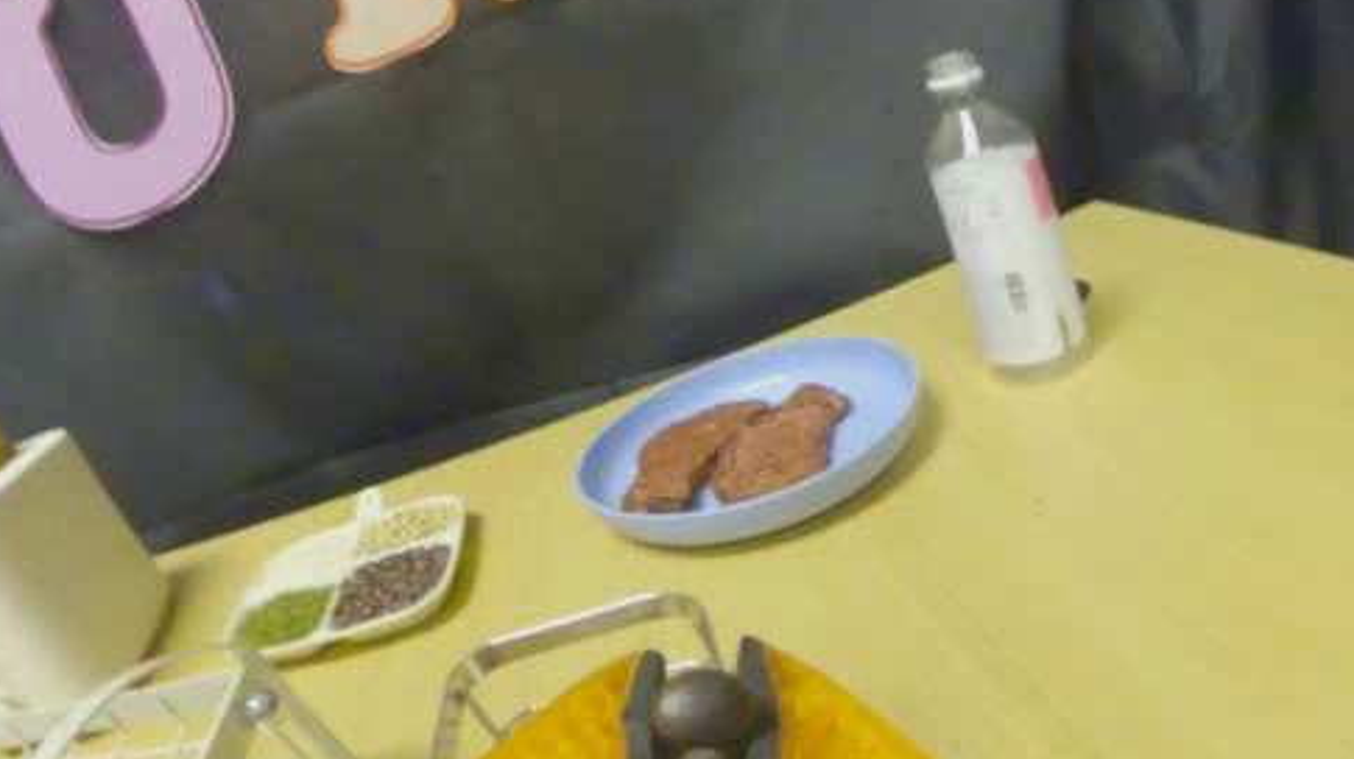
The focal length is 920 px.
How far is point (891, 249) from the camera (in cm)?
81.9
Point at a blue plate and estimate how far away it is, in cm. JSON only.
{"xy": [861, 364], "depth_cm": 55.8}
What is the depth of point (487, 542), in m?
0.524
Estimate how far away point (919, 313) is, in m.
0.618
